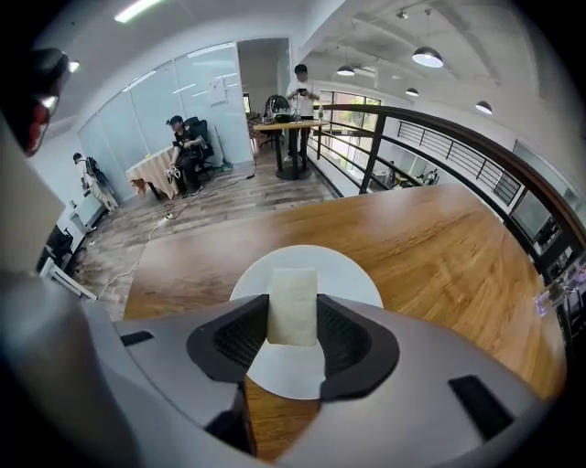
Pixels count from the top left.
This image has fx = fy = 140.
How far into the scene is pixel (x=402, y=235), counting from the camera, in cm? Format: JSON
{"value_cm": 18}
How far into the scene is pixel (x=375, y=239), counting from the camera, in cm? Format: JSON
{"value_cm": 18}
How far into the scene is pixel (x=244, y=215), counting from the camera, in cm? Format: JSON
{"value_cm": 145}
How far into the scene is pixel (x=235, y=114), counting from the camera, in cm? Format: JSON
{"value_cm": 200}
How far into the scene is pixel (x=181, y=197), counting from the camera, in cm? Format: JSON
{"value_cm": 186}
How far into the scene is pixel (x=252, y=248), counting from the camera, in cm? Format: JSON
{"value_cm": 19}
